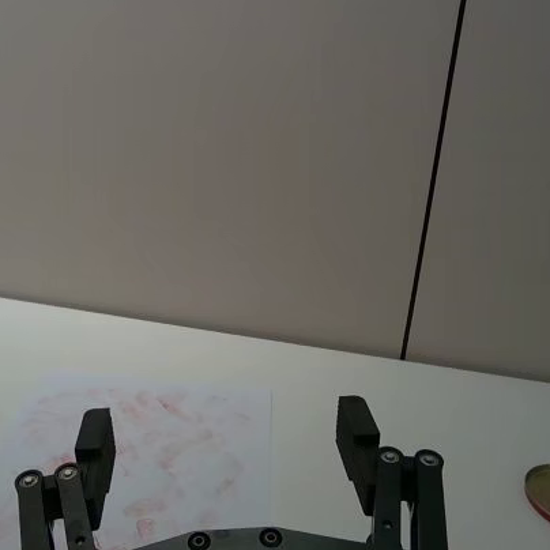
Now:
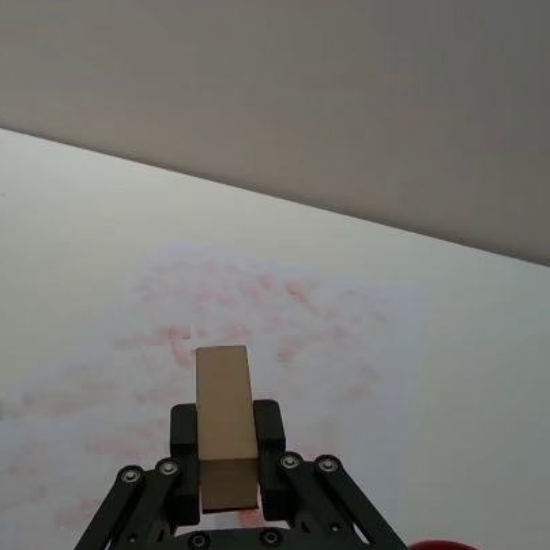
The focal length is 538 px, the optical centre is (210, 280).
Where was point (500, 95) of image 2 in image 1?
[301, 231]
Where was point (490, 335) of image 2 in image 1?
[322, 417]
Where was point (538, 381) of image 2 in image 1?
hidden
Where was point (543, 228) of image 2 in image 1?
[350, 324]
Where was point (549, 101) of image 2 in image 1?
[335, 233]
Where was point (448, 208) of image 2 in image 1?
[280, 316]
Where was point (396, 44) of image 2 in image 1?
[221, 196]
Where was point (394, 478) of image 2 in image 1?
hidden
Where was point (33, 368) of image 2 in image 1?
out of view
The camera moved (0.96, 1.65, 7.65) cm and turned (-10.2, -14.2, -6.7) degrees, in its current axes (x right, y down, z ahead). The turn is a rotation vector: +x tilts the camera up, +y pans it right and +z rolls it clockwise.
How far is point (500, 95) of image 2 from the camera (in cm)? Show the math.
Match in image 1: (301, 231)
Lens distortion: small
Corrected for the turn = (301, 231) rotated by (10.2, 14.2, 6.7) degrees = (465, 144)
Disparity in y = 144 - 95 = 49 px
Pixels from centre = 144 - 280 = -136 px
Depth = (focal length * move down - pixels from centre * move ahead) / disparity = (538 * 1.65 - (-136) * 7.65) / 49 = (887.7 - (-1040.4)) / 49 = 1928.1 / 49 = 39.3 cm
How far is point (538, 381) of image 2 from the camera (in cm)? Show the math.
Match in image 1: hidden, so can't triangulate
Depth by eye: about 31.0 cm
